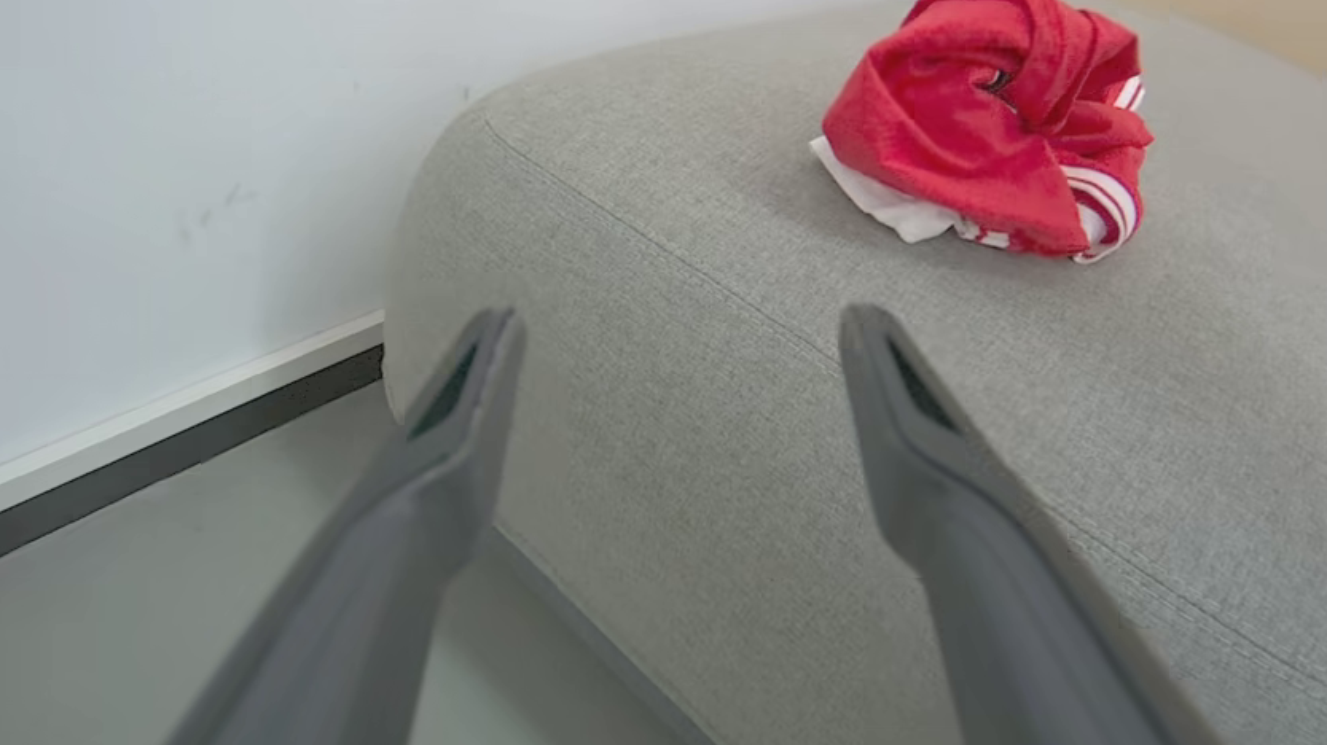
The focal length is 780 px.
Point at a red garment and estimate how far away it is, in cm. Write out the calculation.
Position in the image: (982, 117)
Edges: (960, 212), (1065, 4)
Apparent size = √((1065 − 960)² + (212 − 4)²) = 233 px
True size ≈ 10.7 cm
Depth = focal length × true size / apparent size = 780 × 10.7 / 233 = 35.8 cm
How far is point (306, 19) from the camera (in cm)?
47.2
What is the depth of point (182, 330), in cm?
51.7
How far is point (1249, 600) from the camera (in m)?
0.261
